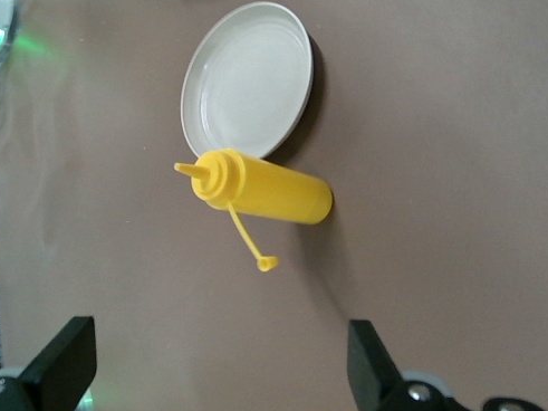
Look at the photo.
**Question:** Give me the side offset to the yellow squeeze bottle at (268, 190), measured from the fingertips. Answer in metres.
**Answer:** 0.024 m to the right

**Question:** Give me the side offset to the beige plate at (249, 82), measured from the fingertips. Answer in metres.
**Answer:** 0.009 m to the right

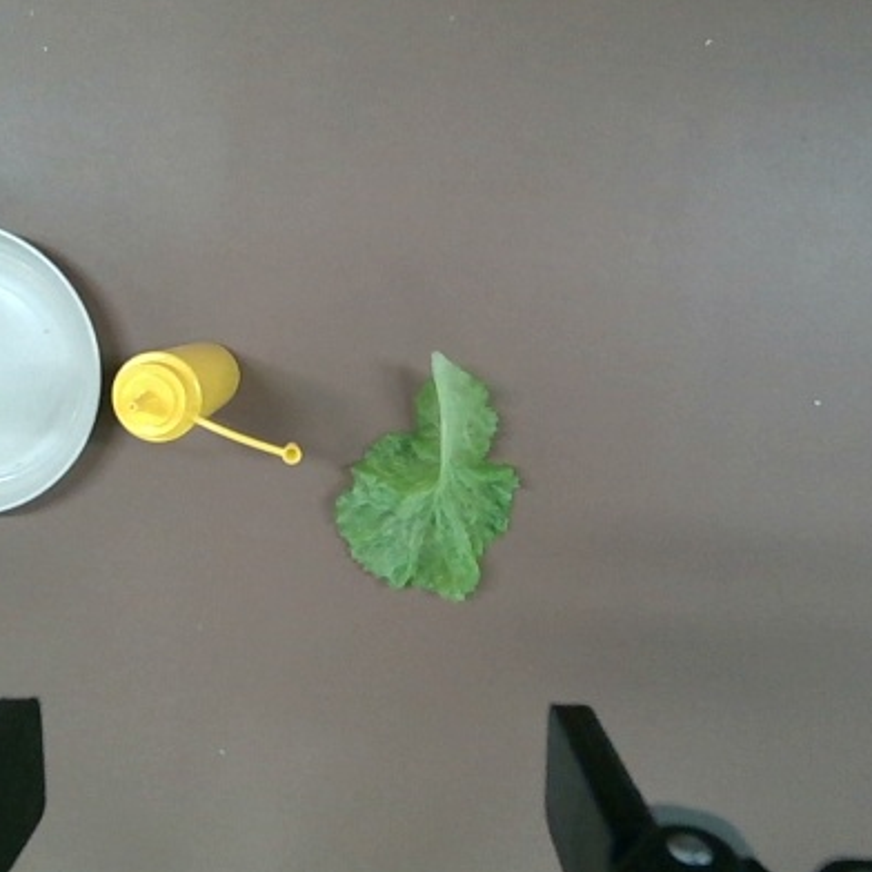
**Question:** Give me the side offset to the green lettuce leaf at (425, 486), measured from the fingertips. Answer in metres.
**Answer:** 0.059 m to the right

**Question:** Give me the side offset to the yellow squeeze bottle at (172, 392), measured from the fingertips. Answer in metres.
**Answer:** 0.082 m to the left

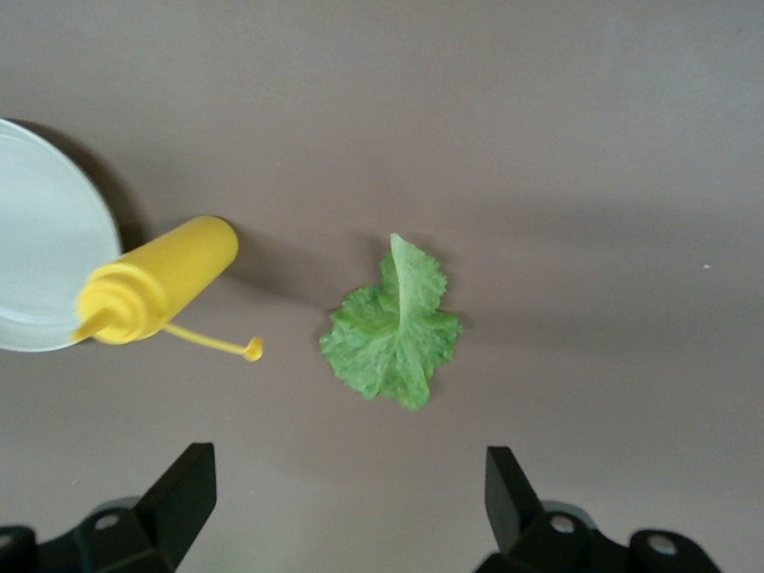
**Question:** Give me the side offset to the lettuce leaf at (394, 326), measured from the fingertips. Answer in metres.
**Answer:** 0.021 m to the right

